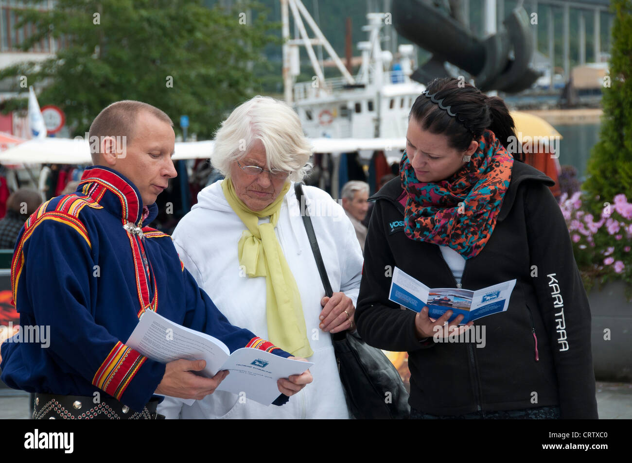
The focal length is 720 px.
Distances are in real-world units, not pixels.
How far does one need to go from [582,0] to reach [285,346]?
262 feet

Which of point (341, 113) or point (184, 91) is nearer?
point (184, 91)

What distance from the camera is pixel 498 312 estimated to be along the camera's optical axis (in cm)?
231

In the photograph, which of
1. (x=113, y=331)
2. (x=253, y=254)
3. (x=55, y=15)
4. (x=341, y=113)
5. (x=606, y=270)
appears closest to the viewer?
(x=113, y=331)

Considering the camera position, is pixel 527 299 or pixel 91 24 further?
pixel 91 24

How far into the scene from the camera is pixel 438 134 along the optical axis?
238 centimetres

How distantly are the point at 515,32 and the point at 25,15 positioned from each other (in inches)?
576

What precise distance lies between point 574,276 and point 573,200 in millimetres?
4339

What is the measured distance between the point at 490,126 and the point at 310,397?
1242 millimetres

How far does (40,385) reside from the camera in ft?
7.25

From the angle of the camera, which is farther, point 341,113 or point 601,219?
point 341,113

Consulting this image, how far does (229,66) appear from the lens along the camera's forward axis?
2339cm

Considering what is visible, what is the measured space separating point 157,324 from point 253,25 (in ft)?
77.5

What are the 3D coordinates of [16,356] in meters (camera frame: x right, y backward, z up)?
(-0.94, -2.26, -0.39)

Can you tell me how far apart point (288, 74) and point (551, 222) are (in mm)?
28056

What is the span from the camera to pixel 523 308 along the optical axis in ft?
7.76

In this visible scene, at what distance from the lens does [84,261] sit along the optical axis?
219cm

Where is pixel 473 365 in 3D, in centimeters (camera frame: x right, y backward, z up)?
(52, -237, -44)

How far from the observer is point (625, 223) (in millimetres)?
5945

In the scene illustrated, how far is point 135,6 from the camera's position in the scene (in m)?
20.8

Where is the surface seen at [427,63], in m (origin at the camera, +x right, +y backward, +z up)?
(1.50, -9.71, 2.27)

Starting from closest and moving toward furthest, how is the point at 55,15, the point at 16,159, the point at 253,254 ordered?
the point at 253,254 < the point at 16,159 < the point at 55,15

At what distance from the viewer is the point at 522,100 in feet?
243
